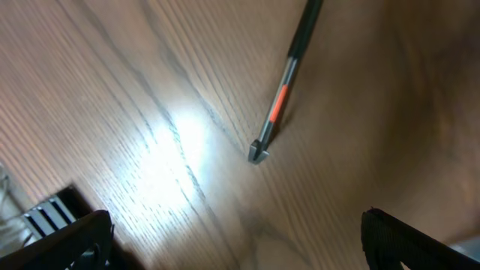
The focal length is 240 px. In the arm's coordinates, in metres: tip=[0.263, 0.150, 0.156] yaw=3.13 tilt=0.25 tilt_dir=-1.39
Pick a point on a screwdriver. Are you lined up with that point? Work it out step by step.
Screwdriver: at (259, 154)
Where the gripper would land: (249, 133)
Offset right in the picture ~ 0.011 m
Offset up in the picture ~ -0.017 m
Picture right, in the arm's axes = (cos(yaw), sin(yaw)) = (cos(3.13), sin(3.13)) = (-1.000, 0.012)
Picture up, in the arm's axes = (-sin(yaw), cos(yaw)) = (-0.012, -1.000)
Move = offset right * picture right + offset up * picture up = 0.011 * (-1.000, 0.012) + (-0.017) * (-0.012, -1.000) = (-0.011, 0.017) m
Target = tip + move = (0.263, 0.150) + (-0.011, 0.017) = (0.252, 0.167) m
Distance to move = sqrt((-0.011)**2 + 0.017**2) = 0.02025 m
Lined up (within 0.02 m)? 0.02025 >= 0.02, so no
